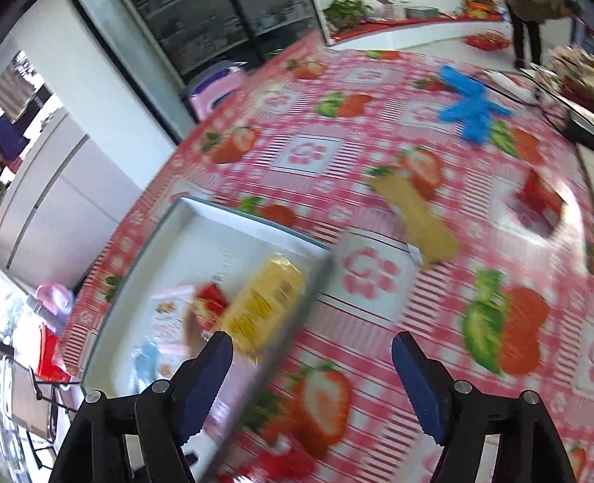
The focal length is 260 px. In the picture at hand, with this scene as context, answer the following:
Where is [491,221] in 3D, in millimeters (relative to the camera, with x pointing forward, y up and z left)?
(187, 24, -178)

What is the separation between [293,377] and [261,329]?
47mm

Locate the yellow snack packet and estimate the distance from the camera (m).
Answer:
(263,307), 0.183 m

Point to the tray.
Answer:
(242, 219)

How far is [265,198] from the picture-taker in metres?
0.283

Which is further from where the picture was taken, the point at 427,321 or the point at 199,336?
the point at 199,336

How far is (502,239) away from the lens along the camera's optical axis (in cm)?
17.5

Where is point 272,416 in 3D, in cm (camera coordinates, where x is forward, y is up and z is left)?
(16.5, -13.5, 2.1)

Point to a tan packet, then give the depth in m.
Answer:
(413, 215), 0.197 m

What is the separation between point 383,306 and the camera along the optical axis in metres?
0.185

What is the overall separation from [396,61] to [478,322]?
49.2 centimetres

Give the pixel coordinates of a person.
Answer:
[533, 15]

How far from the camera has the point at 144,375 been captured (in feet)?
0.620

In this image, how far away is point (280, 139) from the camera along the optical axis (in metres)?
0.337

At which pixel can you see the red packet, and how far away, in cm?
(267, 472), 13.6 cm

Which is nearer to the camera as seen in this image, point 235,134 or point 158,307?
point 158,307

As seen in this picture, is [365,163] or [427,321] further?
[365,163]

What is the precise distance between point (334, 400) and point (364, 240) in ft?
0.442

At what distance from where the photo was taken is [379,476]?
117mm

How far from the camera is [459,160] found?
0.231 meters

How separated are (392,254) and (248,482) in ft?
0.747

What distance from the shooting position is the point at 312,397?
0.165 metres
